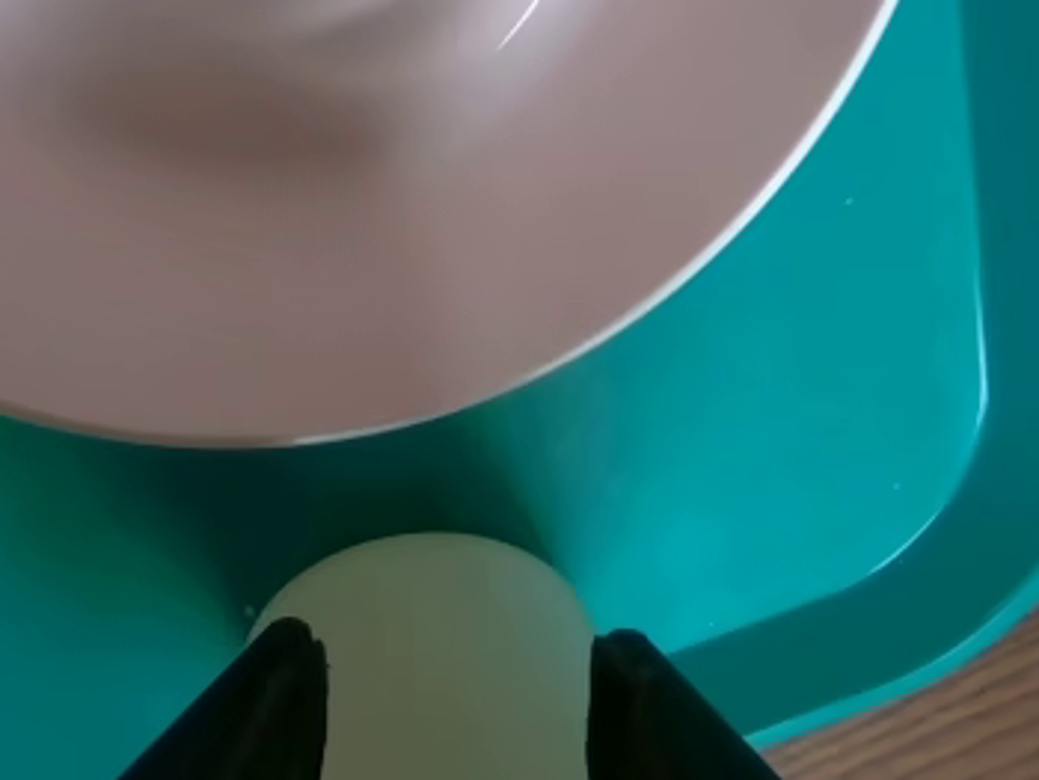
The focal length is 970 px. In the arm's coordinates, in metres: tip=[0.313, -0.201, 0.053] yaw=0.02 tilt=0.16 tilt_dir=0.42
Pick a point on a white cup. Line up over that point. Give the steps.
White cup: at (411, 665)
Where the gripper would land: (399, 403)
Gap right in the image ≈ -0.002 m
Gap up in the image ≈ -0.018 m
Image right, in the arm's axes = (cos(yaw), sin(yaw)) = (cos(0.02), sin(0.02)) = (1.000, 0.020)
Image up, in the arm's axes = (-sin(yaw), cos(yaw)) = (-0.020, 1.000)
Move = gap right * image right + gap up * image up = -0.002 * (1.000, 0.020) + (-0.018) * (-0.020, 1.000) = (-0.002, -0.018) m
Target = tip + move = (0.313, -0.201) + (-0.002, -0.018) = (0.311, -0.219) m
Distance to move = sqrt((-0.002)^2 + (-0.018)^2) = 0.018 m
Lined up before the move (within 0.02 m)? 0.018 < 0.02, so yes
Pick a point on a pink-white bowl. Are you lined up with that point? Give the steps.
Pink-white bowl: at (250, 60)
Where the gripper would land: (399, 403)
Gap right in the image ≈ -0.019 m
Gap up in the image ≈ 0.052 m
Image right, in the arm's axes = (cos(yaw), sin(yaw)) = (cos(0.02), sin(0.02)) = (1.000, 0.020)
Image up, in the arm's axes = (-sin(yaw), cos(yaw)) = (-0.020, 1.000)
Move = gap right * image right + gap up * image up = -0.019 * (1.000, 0.020) + 0.052 * (-0.020, 1.000) = (-0.020, 0.052) m
Target = tip + move = (0.313, -0.201) + (-0.020, 0.052) = (0.293, -0.149) m
Distance to move = sqrt((-0.020)^2 + 0.052^2) = 0.056 m
Lined up (within 0.02 m)? 0.056 >= 0.02, so no
